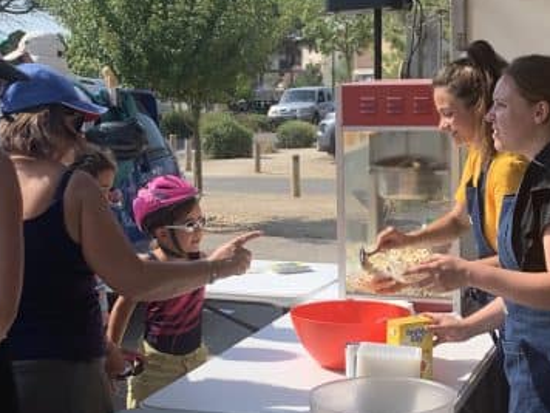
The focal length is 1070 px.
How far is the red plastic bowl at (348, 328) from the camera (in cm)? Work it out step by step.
Opposite edges: (288, 314), (410, 314)
Actual span ≈ 32.3 cm
Span in pixels = 410 - 288 = 122 px
Depth = focal length × actual span / span in pixels = 1070 × 32.3 / 122 = 283.3 cm
